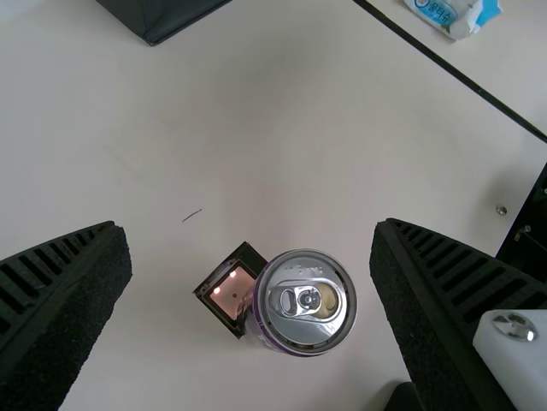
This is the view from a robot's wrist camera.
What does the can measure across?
5.6 cm
